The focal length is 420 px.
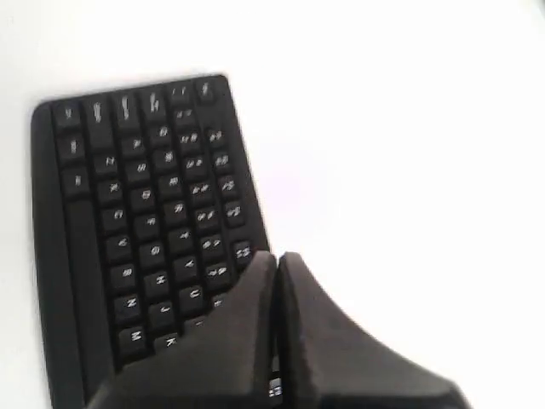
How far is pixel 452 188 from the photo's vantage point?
1.157 ft

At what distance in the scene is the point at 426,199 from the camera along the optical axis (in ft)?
1.13

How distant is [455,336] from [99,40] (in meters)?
0.35

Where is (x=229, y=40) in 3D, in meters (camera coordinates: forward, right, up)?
(0.358, -0.036, 0.125)

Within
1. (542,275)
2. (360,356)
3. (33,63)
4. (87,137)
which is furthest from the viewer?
(542,275)

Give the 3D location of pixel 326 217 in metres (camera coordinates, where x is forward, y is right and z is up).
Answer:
(0.325, 0.043, -0.024)

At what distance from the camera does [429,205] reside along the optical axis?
34.3 cm

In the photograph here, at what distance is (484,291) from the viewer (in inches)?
12.89

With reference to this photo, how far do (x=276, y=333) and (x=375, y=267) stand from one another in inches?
9.15

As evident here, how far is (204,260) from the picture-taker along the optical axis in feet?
0.90

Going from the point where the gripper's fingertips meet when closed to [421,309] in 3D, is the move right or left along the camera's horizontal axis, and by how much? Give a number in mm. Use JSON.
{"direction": "right", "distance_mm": 110}

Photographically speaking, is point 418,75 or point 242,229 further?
point 418,75

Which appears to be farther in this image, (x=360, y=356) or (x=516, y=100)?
(x=516, y=100)

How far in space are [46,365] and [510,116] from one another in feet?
1.37

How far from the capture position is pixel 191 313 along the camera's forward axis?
26.4 cm

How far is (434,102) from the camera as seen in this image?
378 mm

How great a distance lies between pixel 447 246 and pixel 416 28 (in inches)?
8.24

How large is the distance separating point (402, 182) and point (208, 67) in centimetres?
18.6

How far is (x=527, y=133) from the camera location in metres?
0.39

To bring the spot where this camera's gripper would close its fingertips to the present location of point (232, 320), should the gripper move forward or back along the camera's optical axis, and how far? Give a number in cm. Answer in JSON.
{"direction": "back", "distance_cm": 4.2}

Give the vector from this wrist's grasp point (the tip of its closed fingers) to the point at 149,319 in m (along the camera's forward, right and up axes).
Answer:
(0.139, -0.077, -0.048)

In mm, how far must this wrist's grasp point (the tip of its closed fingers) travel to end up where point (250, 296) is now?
34

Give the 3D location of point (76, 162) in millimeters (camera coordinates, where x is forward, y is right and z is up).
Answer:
(284, -131, 17)

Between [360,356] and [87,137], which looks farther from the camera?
[87,137]

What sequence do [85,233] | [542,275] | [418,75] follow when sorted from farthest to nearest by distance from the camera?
[418,75] → [542,275] → [85,233]

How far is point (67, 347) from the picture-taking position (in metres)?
0.25

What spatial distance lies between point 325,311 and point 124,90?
27.2cm
